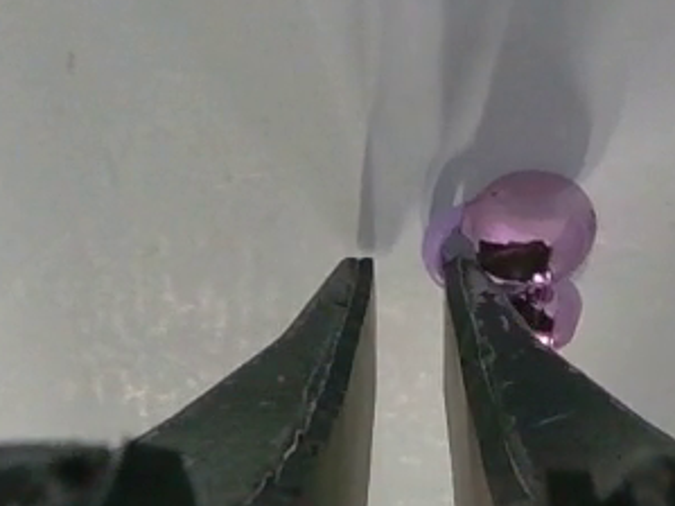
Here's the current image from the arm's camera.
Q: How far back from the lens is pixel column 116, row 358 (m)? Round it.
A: ~0.17 m
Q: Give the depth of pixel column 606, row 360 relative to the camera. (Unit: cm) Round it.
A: ~16 cm
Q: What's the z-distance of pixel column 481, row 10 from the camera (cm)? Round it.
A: ~13 cm
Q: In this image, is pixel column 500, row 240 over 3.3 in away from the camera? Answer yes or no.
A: yes
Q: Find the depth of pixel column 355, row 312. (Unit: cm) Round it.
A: ~12 cm
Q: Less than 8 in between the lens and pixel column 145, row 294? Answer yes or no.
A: yes
